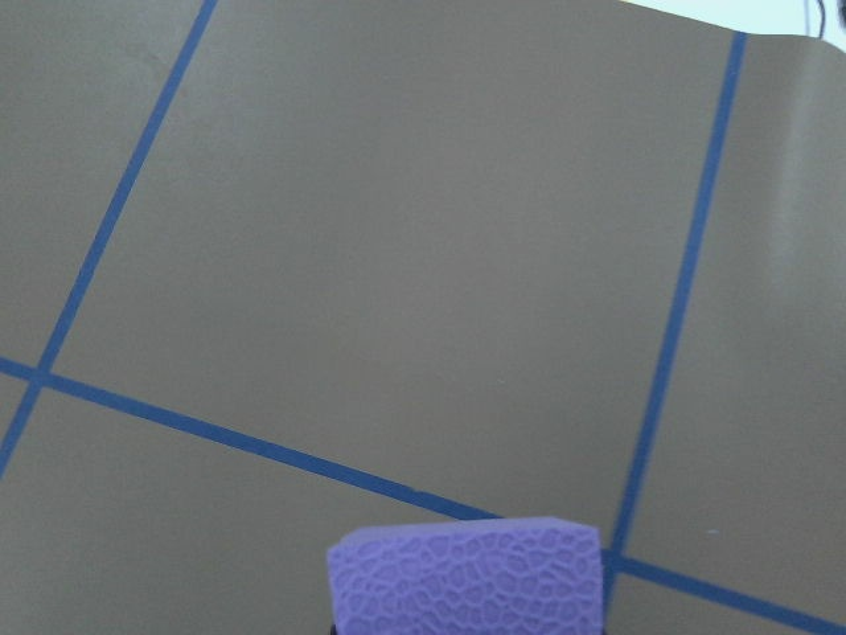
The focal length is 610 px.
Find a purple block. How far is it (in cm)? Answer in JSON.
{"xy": [509, 576], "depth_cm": 12.4}
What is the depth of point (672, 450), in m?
0.396
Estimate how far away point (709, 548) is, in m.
0.383
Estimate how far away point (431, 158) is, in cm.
44.0
